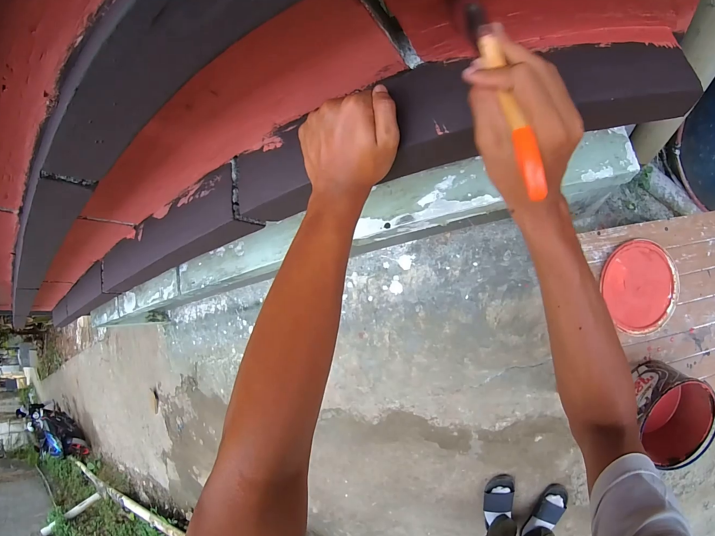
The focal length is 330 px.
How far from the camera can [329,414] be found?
1285mm

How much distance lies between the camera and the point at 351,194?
30.7 cm

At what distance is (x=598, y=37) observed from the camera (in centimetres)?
21.6

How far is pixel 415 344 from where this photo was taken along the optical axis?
111.6 centimetres

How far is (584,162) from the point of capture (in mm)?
456

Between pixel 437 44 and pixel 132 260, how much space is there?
0.71m

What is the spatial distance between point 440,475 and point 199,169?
1212 millimetres

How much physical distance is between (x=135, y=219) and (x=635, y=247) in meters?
0.98

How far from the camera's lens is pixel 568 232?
0.798ft

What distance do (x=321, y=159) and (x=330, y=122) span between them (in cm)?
3.9

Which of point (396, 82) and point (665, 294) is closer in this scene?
point (396, 82)

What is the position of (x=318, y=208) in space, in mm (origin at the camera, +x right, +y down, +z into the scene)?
(-37, -55, 308)

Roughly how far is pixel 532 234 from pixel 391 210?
39.4 cm

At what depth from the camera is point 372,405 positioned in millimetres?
1186

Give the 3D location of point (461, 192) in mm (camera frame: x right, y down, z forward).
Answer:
(185, -137, 564)

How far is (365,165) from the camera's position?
307 mm

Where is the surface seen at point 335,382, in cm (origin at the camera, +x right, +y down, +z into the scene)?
(-9.2, 45.5, 127.0)

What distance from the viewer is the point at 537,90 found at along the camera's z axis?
0.17 meters

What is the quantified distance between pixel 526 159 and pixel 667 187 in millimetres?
1001

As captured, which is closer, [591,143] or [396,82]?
[396,82]
